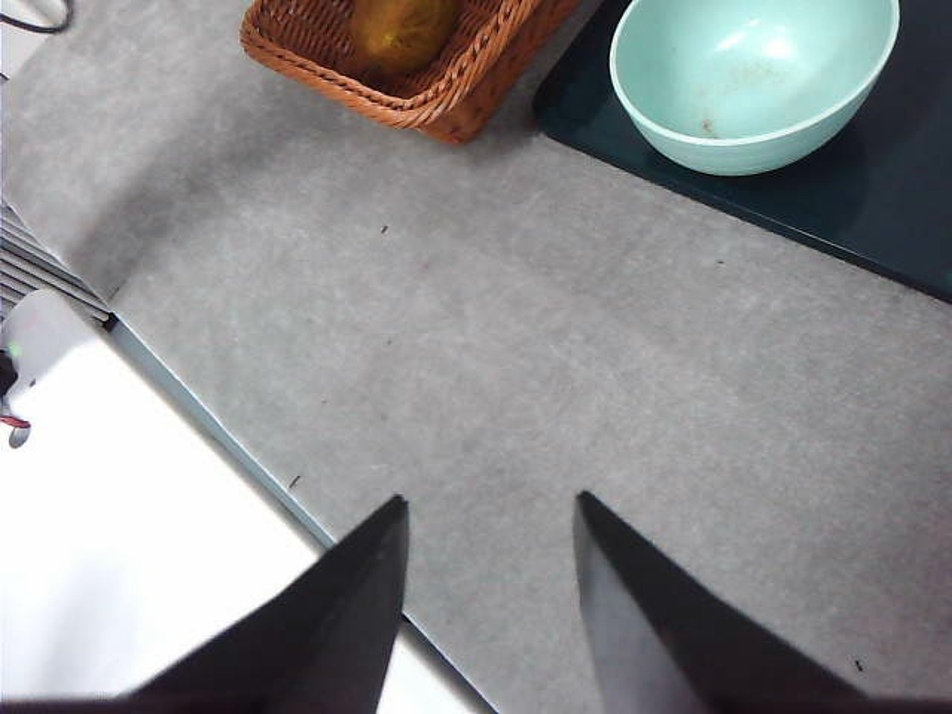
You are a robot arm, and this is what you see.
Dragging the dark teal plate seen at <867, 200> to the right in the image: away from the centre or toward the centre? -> Away from the centre
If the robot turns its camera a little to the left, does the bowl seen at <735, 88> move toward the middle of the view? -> No
